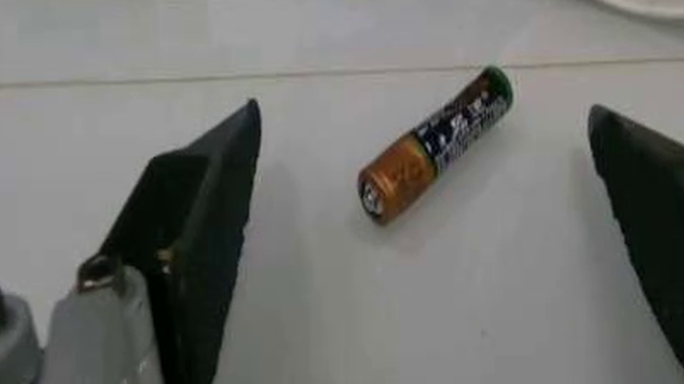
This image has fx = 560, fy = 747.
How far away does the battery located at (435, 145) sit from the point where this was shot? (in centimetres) 12.7 cm
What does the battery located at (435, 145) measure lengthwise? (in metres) 0.046 m
